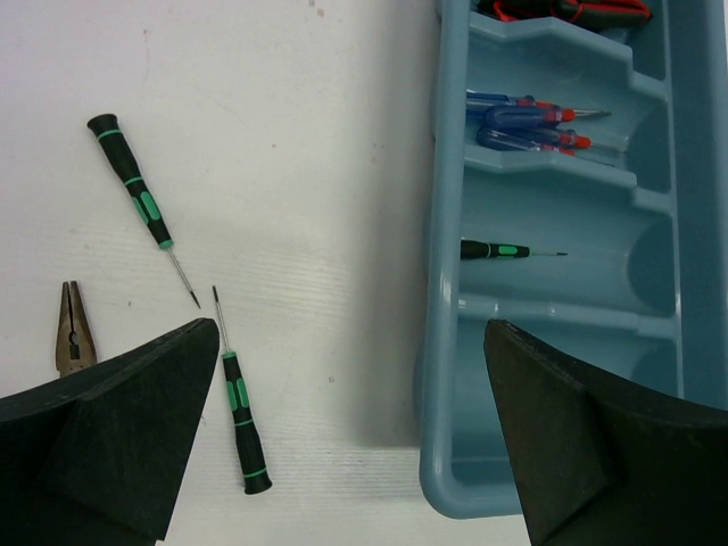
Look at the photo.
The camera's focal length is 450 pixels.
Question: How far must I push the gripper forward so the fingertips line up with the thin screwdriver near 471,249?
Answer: I'd say 17.5 cm.

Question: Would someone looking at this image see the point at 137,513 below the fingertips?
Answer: Yes.

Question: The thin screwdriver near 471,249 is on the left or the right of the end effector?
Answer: Should be right.

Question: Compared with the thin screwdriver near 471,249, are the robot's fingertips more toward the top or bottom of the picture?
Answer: The robot's fingertips are closer to the bottom edge than the thin screwdriver near 471,249.

